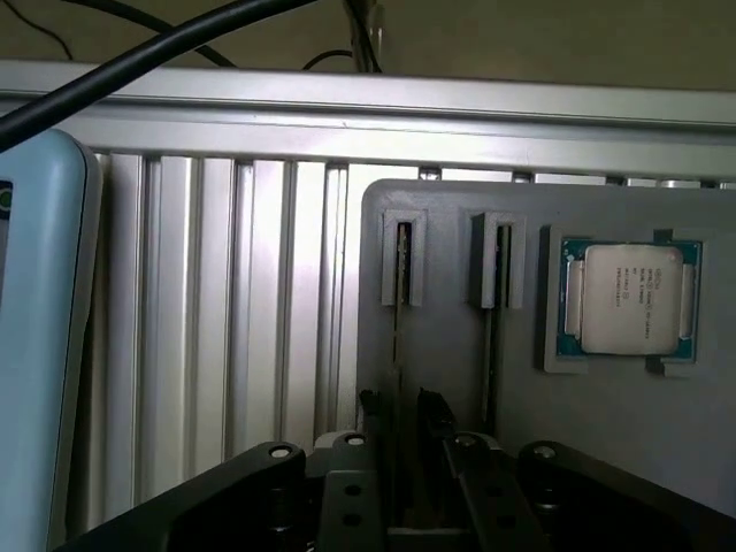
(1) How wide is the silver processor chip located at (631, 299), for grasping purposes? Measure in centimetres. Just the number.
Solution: 4.0
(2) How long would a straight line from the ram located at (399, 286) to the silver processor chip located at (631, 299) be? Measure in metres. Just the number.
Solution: 0.090
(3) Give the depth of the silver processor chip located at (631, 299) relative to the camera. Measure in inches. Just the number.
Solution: 6.7
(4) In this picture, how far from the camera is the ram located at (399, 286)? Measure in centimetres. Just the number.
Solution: 15.9
